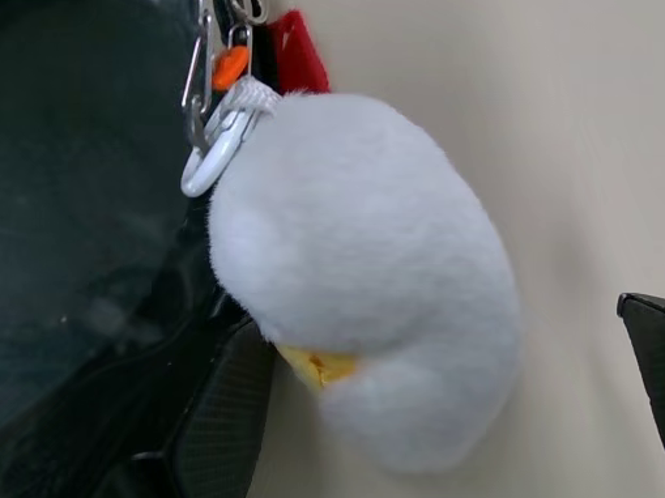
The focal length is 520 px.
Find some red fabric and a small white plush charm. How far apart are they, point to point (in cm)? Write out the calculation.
Red fabric: pixel (302, 72), depth ≈ 10.8 cm
Small white plush charm: pixel (354, 245), depth ≈ 7.2 cm
Offset across the image ≈ 4.1 cm
Depth offset = 10.8 - 7.2 = 3.6 cm
Total distance = sqrt(offset across the image^2 + depth offset^2) = sqrt(4.1^2 + 3.6^2) = 5.5 cm
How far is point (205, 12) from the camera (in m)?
0.095
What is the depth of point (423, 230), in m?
0.074
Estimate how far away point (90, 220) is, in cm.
10.0
